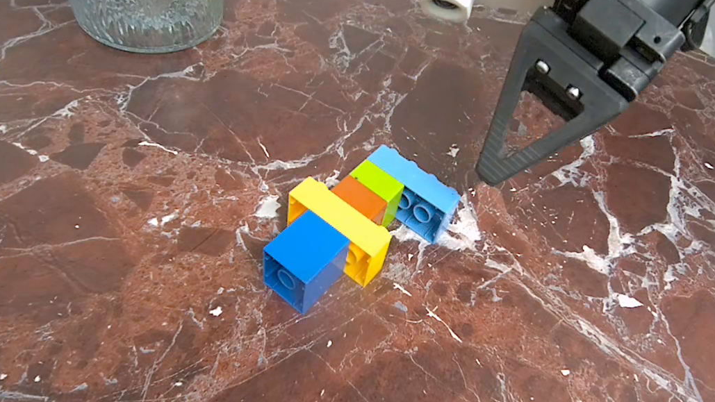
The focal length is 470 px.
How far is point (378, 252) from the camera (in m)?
0.270
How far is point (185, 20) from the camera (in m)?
0.384
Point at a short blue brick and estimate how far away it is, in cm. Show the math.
Location: (309, 250)
Endpoints: (274, 291), (334, 229)
Size in pixels = sqrt((334 - 274)^2 + (291 - 229)^2) = 86 px
Actual size: about 4.9 cm
Distance = focal length * actual size / size in pixels = 470 * 4.9 / 86 = 26.8 cm
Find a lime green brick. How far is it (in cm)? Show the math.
Location: (370, 176)
Endpoints: (365, 162), (396, 211)
Size in pixels = sqrt((396 - 365)^2 + (211 - 162)^2) = 58 px
Actual size: about 3.6 cm
Distance = focal length * actual size / size in pixels = 470 * 3.6 / 58 = 29.2 cm
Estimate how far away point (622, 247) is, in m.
0.344
